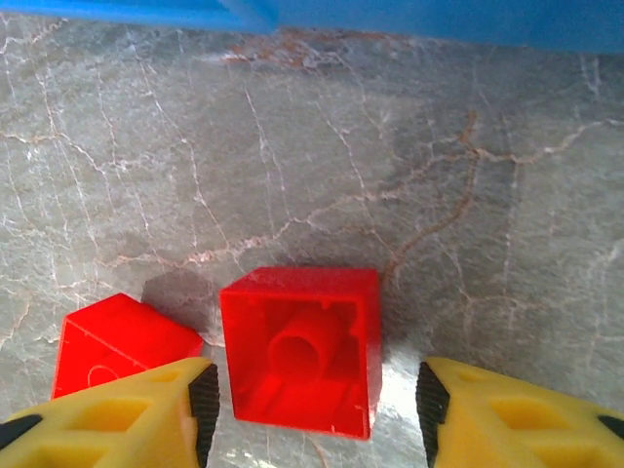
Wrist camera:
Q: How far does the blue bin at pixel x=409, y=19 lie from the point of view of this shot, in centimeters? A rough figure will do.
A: Roughly 8cm.
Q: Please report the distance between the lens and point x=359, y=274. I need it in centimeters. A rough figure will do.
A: It's 9cm away.
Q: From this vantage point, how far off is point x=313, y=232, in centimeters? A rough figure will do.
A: 10cm or so.
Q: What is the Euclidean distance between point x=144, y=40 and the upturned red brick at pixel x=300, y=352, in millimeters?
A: ~92mm
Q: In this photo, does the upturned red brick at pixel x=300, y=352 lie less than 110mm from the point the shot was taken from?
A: yes
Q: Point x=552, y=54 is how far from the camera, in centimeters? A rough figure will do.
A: It's 8cm away.
